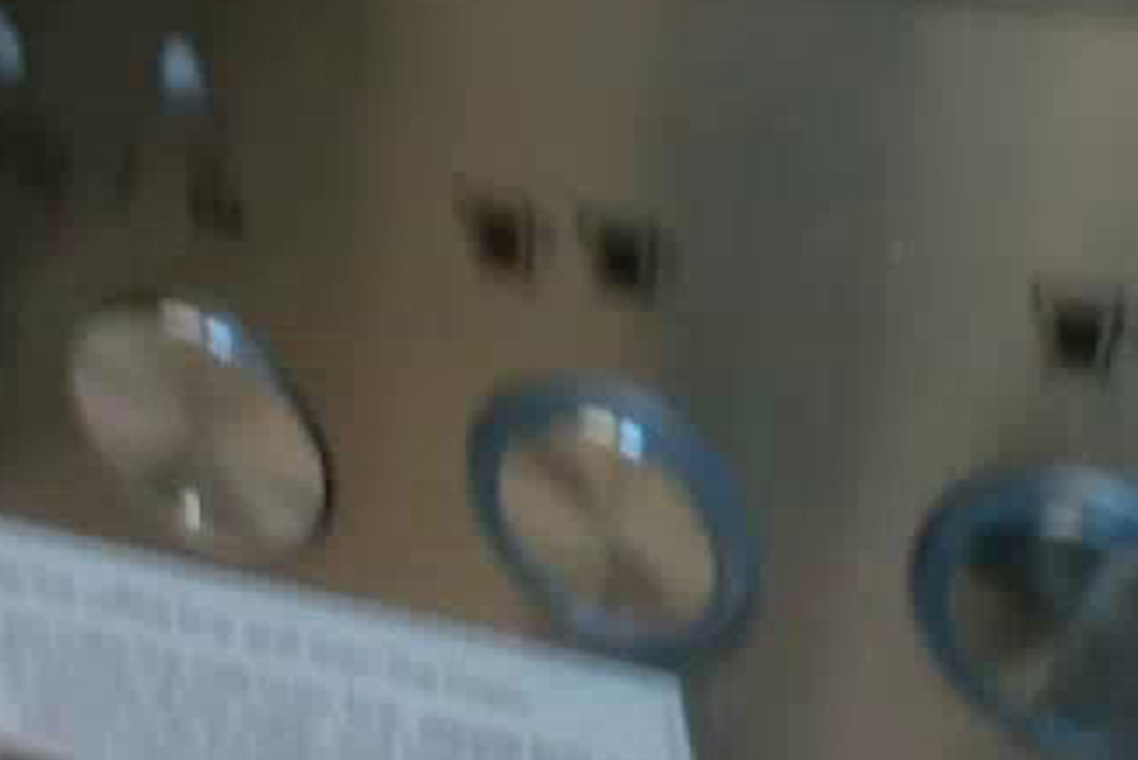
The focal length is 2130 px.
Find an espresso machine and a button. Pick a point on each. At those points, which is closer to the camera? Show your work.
Espresso machine: at (985, 316), depth ≈ 11.5 cm
Button: at (183, 404), depth ≈ 14.5 cm
Comparison: 11.5 < 14.5
Answer: espresso machine
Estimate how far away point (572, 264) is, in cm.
12.5
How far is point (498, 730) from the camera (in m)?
0.152
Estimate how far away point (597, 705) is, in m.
0.146
